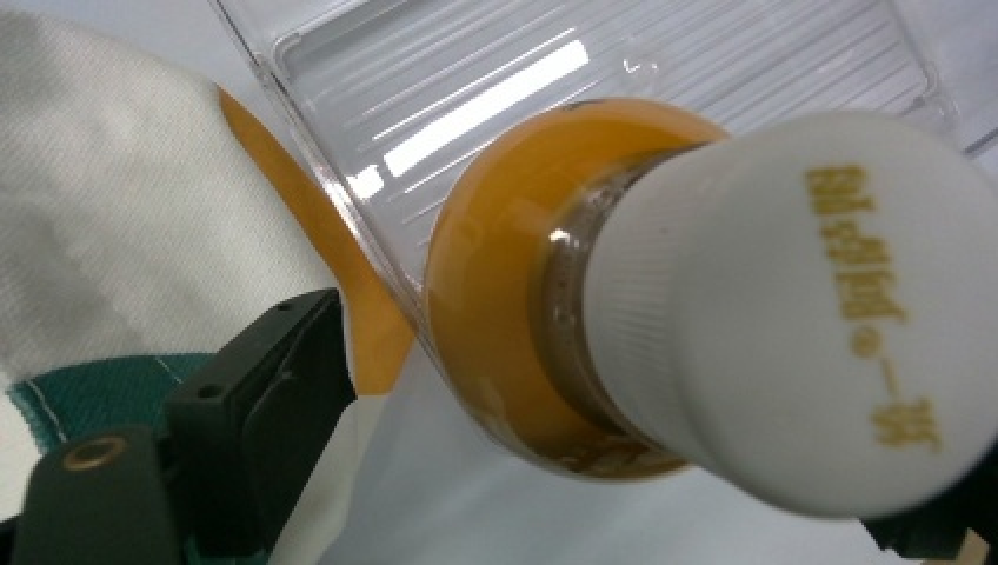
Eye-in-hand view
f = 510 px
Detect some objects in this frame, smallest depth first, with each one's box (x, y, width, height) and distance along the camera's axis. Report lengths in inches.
white cloth: [0, 12, 332, 506], 4.0 in
clear plastic tray: [214, 0, 739, 325], 7.6 in

